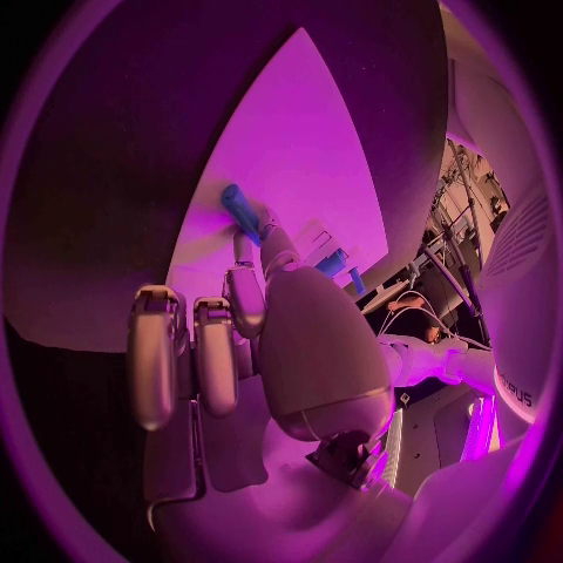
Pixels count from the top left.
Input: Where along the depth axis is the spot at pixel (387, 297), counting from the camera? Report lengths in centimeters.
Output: Around 145.5 centimeters
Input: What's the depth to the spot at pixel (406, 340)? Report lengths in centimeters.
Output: Around 32.5 centimeters
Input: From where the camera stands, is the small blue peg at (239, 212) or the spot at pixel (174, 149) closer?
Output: The spot at pixel (174, 149)
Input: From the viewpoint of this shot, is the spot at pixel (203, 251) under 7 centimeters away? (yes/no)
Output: No
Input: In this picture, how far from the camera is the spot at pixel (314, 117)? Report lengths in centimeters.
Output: Around 8.0 centimeters
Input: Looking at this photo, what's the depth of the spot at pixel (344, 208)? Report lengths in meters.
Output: Around 0.156 meters
